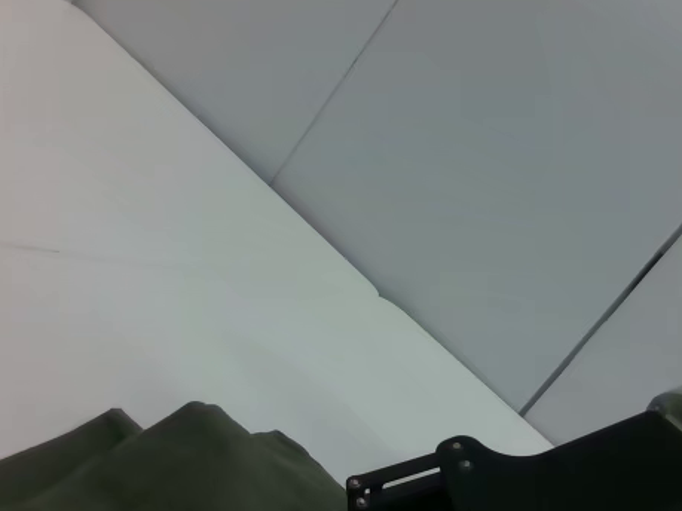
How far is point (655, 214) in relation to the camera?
825 millimetres

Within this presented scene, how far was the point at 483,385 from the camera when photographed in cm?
87.5

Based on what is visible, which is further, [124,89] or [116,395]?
[124,89]

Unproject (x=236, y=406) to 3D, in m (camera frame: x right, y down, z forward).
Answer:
(-0.057, 0.083, 0.496)

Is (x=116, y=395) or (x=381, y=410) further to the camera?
(x=381, y=410)

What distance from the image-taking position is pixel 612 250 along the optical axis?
840mm

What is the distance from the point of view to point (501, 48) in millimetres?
902

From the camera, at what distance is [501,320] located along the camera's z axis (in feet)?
2.89

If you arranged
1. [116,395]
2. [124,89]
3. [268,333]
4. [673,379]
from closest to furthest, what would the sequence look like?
[116,395] → [268,333] → [673,379] → [124,89]

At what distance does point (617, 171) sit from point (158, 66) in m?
0.55

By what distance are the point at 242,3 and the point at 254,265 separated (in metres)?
0.42

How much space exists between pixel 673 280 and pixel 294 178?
40.9cm

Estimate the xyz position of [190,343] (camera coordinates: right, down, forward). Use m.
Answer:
(-0.088, 0.052, 0.529)

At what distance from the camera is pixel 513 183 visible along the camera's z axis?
2.909ft

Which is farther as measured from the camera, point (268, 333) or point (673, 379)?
point (673, 379)

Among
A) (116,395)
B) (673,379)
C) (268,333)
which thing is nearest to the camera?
(116,395)

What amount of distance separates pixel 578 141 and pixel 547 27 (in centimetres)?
11.6

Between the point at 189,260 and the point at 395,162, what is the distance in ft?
1.16

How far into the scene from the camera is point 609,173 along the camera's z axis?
33.31 inches

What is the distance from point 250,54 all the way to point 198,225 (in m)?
0.36

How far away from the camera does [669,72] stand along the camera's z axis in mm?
829

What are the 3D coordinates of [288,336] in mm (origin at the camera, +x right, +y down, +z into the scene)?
(-37, 58, 648)

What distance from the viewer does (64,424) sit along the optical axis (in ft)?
1.25
